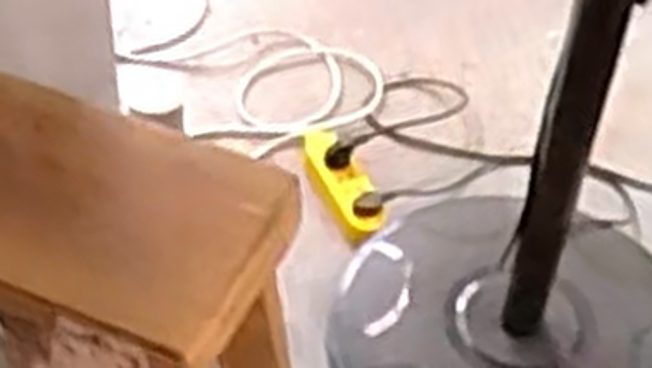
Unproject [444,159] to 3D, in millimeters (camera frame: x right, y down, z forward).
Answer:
(159, -32, 1834)

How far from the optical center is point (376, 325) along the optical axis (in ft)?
5.37

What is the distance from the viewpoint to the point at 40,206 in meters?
0.78

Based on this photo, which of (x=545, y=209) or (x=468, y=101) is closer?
(x=545, y=209)

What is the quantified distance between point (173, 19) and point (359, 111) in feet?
1.06

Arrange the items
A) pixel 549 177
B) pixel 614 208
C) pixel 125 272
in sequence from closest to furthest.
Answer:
pixel 125 272, pixel 549 177, pixel 614 208

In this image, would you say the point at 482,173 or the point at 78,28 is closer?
the point at 78,28

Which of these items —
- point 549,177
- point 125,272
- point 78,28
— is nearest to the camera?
point 125,272

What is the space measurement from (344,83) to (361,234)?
11.13 inches

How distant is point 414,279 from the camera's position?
5.589ft

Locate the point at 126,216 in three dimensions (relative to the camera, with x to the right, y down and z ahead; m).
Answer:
(-0.115, 0.019, 0.768)

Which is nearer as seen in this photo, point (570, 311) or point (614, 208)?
point (570, 311)

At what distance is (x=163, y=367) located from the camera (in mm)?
738

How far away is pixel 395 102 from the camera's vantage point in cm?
188.3

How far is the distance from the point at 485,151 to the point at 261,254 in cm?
112.4

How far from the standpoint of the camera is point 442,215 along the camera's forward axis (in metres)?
1.74

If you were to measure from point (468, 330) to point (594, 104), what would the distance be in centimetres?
33.7

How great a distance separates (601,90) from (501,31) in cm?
72.1

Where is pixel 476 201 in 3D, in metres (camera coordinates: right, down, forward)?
(0.194, 0.023, 1.755)

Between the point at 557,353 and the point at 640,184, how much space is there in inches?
14.00

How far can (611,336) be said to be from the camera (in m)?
1.62

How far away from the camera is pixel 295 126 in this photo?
190.5 centimetres

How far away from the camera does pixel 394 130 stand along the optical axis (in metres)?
1.84
